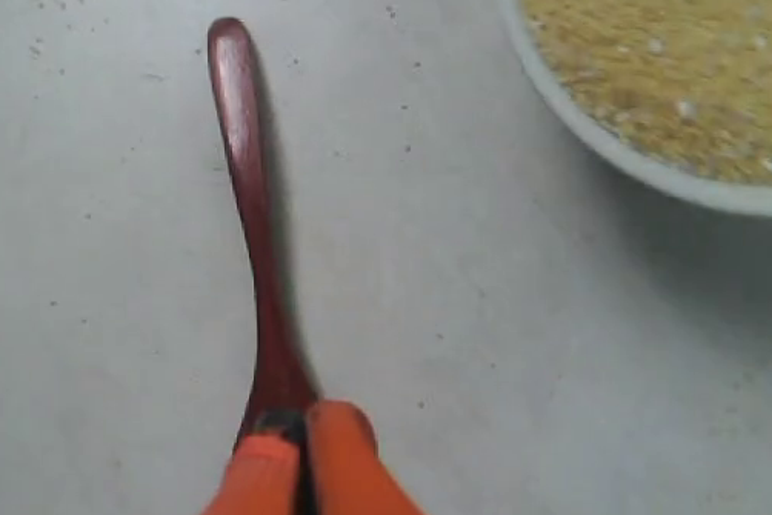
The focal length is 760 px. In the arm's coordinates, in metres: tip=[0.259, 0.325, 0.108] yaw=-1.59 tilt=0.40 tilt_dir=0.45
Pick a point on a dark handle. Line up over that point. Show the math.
Dark handle: at (280, 383)
Going straight down, the gripper lands at: (365, 372)
Offset right in the image: about -0.026 m
Offset up in the image: about -0.004 m
Image right, in the arm's axes = (cos(yaw), sin(yaw)) = (cos(-1.59), sin(-1.59)) = (-0.019, -1.000)
Image up, in the arm's axes = (-sin(yaw), cos(yaw)) = (1.000, -0.019)
Move = offset right * image right + offset up * image up = -0.026 * (-0.019, -1.000) + (-0.004) * (1.000, -0.019) = (-0.004, 0.026) m
New position = tip + move = (0.259, 0.325) + (-0.004, 0.026) = (0.255, 0.351) m
Length of the move = sqrt((-0.004)^2 + 0.026^2) = 0.026 m
Lined up before moving (within 0.02 m)? 0.026 >= 0.02, so no
